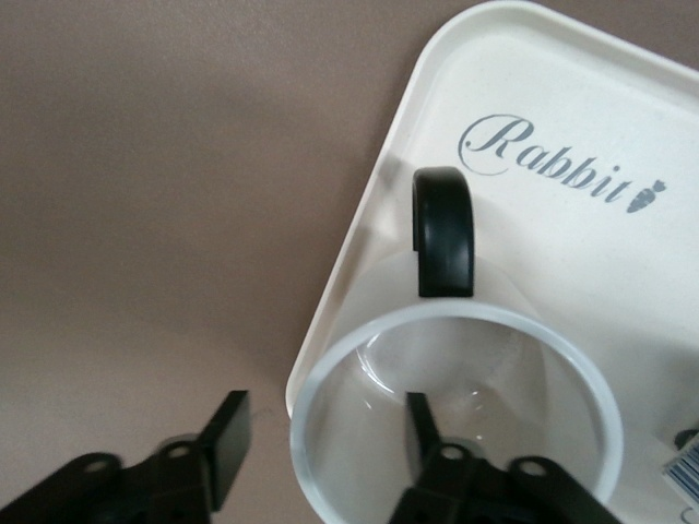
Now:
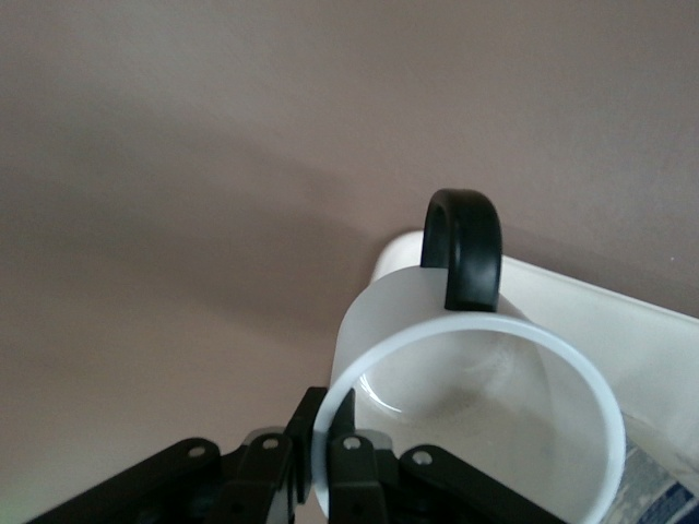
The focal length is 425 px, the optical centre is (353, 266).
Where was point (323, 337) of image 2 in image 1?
[303, 214]
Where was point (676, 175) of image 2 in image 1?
out of view
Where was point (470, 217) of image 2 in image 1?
moved
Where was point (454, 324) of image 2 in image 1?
moved
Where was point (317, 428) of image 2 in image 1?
on the gripper
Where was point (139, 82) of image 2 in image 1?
out of view
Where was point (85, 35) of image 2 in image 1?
out of view
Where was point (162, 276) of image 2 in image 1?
[31, 85]
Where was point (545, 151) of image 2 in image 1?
out of view
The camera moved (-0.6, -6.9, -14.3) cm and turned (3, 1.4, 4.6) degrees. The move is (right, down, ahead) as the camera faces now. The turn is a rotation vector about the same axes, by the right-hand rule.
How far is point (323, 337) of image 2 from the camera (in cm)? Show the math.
Match in image 1: (303, 214)
Lens distortion: small
Corrected for the turn = (303, 214) rotated by (-3, -1.4, -4.6) degrees = (290, 241)
Parallax in y = 241 - 337 = -96 px
Pixels from centre = 241 - 266 = -25 px
Depth = (focal length * move down - pixels from centre * move ahead) / parallax = (425 * (-6.9) - (-25) * (-14.3)) / (-96) = (-2932.5 - 357.5) / (-96) = -3290 / (-96) = 34.3 cm
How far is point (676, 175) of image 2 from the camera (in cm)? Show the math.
Match in image 1: out of view, so can't triangulate
Depth ~ 29.6 cm
